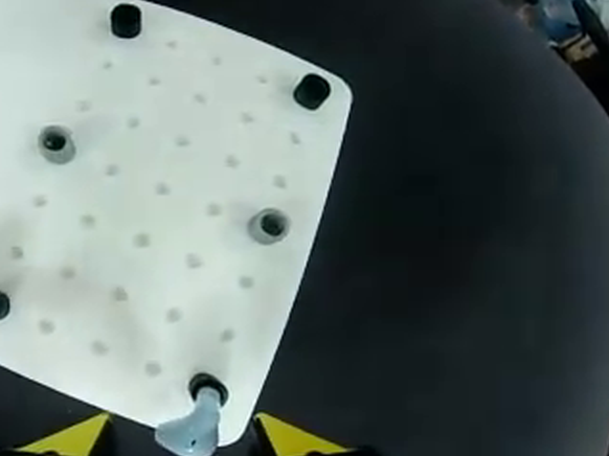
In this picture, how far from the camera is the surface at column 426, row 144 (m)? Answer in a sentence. The camera is separated from the surface at column 426, row 144 by 0.198 m.
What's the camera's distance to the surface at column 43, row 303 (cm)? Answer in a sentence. From the viewpoint of this photo, the surface at column 43, row 303 is 11.5 cm away.
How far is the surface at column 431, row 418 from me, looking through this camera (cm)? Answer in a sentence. The estimated depth of the surface at column 431, row 418 from the camera is 17.5 cm.
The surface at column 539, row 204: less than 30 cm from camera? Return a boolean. True
